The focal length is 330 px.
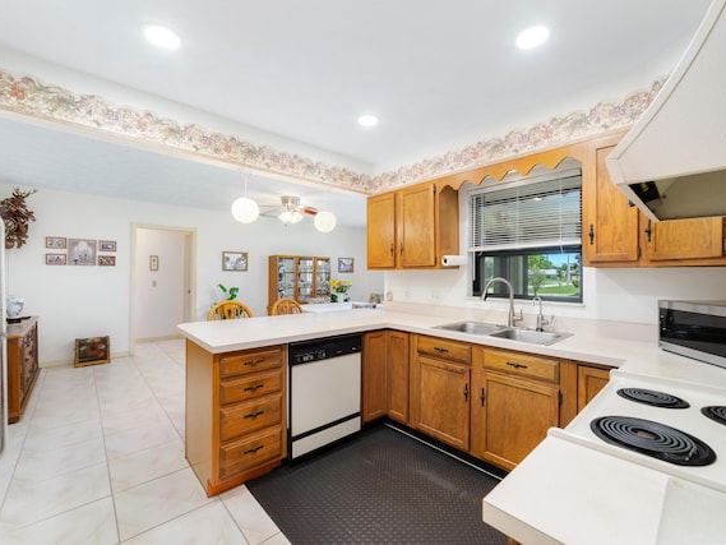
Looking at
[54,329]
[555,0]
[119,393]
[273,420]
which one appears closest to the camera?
[555,0]

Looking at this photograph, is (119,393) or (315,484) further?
(119,393)

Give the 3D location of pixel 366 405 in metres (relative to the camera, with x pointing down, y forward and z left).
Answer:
(1.06, 2.62, -0.04)

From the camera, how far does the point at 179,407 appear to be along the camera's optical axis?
10.6 ft

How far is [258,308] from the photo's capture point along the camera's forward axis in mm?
6713

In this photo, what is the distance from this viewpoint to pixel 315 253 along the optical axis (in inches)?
305

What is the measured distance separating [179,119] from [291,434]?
234 centimetres

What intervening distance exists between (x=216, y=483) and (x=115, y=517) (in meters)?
0.49

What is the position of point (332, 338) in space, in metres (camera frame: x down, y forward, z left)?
(0.48, 2.40, 0.22)

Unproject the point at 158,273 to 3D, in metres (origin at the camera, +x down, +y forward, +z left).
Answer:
(0.03, 6.48, 3.91)

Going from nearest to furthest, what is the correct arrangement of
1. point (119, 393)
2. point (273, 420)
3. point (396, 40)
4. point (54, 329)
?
point (396, 40), point (273, 420), point (119, 393), point (54, 329)

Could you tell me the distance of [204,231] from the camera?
606 cm

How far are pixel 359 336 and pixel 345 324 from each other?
0.47ft

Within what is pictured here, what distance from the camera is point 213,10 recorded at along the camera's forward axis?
1.57 meters

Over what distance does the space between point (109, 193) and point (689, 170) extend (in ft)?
19.9

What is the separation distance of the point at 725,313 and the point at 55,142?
15.9 feet

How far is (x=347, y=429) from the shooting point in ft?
8.13

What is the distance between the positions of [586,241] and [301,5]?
6.70ft

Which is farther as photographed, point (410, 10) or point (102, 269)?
point (102, 269)

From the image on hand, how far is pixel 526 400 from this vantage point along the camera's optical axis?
193cm

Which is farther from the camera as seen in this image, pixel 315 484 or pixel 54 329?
pixel 54 329

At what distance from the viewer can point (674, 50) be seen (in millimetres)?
1750

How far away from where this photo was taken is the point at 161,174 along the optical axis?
392cm
